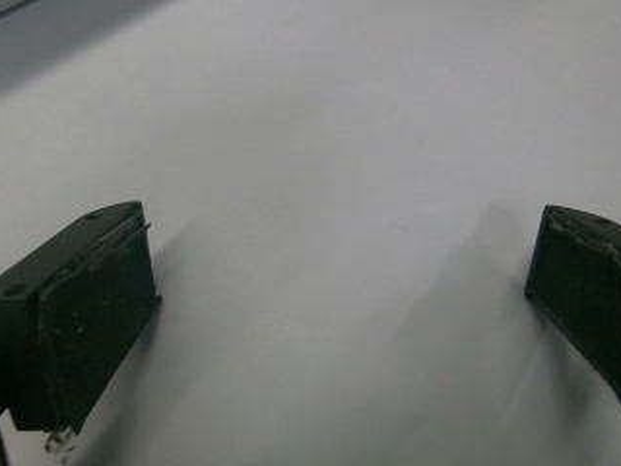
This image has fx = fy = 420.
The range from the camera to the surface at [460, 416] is 0.088 m.
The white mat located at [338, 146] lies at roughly 0.116 m from the camera.
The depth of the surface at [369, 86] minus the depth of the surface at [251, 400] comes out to 0.036 m.
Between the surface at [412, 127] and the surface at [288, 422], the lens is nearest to the surface at [288, 422].
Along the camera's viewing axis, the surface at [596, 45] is 0.134 m out.
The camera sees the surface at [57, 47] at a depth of 0.129 m.
